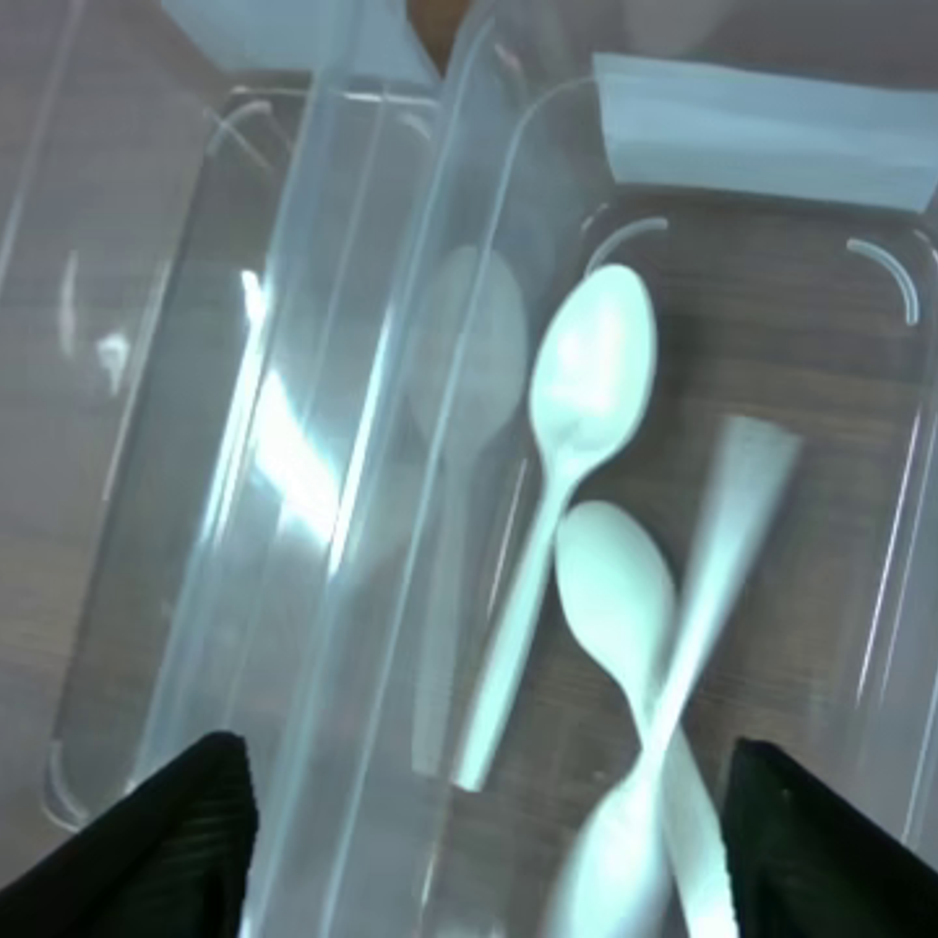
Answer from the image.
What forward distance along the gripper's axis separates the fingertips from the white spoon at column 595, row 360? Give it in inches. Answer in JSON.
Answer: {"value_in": 7.0}
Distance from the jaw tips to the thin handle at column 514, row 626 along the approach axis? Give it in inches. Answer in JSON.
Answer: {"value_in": 5.9}
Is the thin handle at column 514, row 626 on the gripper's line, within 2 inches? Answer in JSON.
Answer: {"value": false}
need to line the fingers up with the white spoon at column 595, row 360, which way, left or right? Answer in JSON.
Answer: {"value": "right"}
